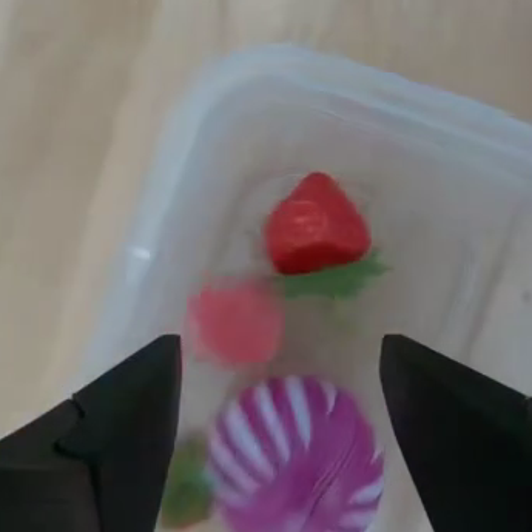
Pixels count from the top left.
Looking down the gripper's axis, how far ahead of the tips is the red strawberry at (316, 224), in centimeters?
4.5 centimeters.
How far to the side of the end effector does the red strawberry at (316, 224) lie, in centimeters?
Right by 1.2 centimeters.
